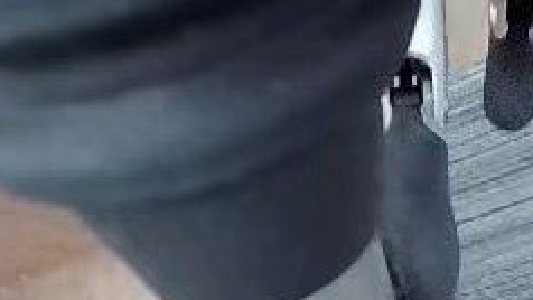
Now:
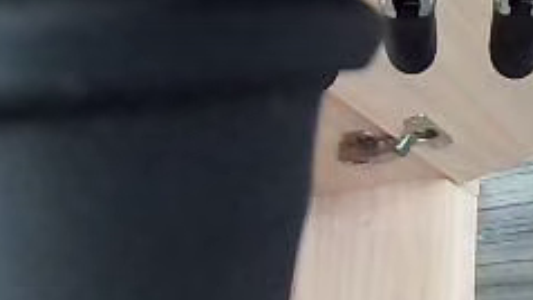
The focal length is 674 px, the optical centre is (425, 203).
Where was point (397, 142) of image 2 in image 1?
hidden
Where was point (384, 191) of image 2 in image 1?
hidden
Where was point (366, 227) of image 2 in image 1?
hidden
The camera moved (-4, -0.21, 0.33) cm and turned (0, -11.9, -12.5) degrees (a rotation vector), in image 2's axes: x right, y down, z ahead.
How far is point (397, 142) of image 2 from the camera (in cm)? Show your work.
Match in image 1: hidden, so can't triangulate
Estimated depth ≈ 63.6 cm
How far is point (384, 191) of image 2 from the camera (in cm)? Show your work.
Match in image 1: hidden, so can't triangulate
Estimated depth ≈ 75.0 cm
